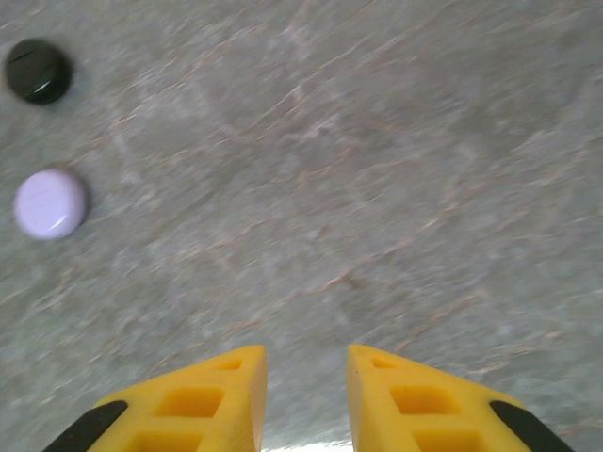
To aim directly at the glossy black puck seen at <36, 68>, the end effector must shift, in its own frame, up.
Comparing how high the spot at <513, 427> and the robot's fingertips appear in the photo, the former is lower.
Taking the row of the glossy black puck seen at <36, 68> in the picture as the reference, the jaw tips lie below it.
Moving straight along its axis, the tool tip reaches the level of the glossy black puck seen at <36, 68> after 221 mm.
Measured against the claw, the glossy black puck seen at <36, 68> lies left.
